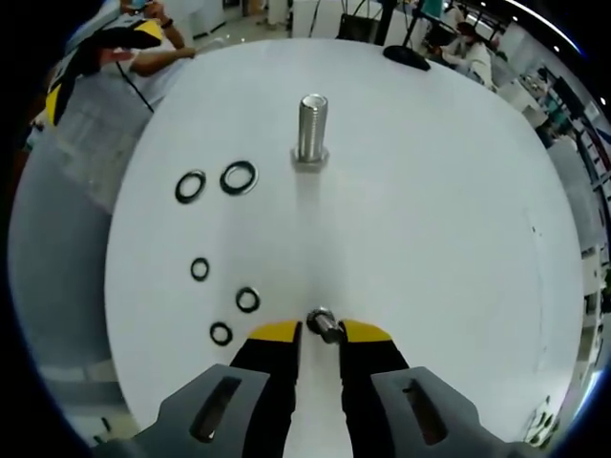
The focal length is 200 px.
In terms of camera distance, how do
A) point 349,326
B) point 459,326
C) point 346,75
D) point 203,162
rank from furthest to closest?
1. point 346,75
2. point 203,162
3. point 459,326
4. point 349,326

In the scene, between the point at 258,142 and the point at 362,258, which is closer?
the point at 362,258

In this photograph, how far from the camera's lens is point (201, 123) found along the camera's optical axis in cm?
18.6

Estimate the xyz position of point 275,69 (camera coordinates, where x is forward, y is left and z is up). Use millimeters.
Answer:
(228, 57, 248)

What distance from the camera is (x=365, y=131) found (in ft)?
0.622

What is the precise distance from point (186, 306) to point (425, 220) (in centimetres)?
21.3

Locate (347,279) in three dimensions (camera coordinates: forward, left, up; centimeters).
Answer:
(14.3, -2.5, -3.3)

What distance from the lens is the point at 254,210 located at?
0.510 ft

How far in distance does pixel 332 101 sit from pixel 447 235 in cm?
19.3

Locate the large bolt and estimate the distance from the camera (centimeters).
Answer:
(310, 130), 13.0 centimeters

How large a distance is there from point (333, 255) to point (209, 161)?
14.5cm

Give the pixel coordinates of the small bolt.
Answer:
[322,323]

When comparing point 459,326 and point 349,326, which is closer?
point 349,326

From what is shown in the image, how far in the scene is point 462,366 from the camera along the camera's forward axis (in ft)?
0.394

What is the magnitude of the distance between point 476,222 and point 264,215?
8.43 inches

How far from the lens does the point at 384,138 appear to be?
0.617 ft

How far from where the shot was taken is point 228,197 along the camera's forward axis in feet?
0.519

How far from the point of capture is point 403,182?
17.2 cm

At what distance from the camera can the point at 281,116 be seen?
19.0 centimetres
